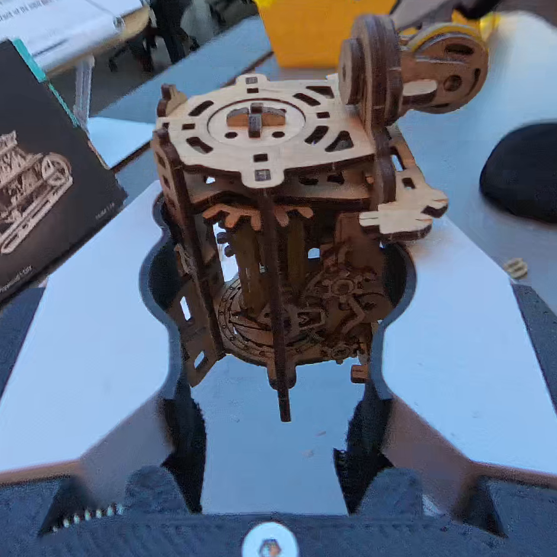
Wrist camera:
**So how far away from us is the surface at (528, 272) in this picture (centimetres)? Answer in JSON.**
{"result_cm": 31}

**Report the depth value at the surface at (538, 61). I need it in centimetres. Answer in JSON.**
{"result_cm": 51}

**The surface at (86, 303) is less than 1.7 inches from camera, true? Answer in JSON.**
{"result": false}

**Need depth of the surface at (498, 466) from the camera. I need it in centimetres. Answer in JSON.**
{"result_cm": 6}

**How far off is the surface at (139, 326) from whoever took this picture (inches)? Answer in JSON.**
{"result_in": 3}

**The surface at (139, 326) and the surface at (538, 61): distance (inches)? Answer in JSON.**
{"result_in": 23}

